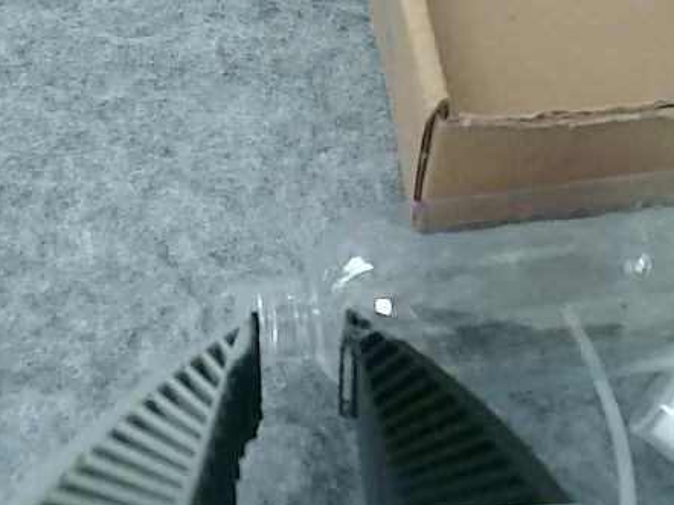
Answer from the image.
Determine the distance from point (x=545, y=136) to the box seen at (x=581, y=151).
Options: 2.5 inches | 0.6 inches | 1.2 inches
0.6 inches
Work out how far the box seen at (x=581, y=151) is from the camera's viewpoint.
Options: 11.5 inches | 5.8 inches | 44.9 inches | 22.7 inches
5.8 inches
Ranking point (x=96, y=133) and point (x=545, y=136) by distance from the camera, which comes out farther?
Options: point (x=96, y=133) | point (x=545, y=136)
point (x=96, y=133)
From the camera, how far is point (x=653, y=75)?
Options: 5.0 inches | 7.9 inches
7.9 inches
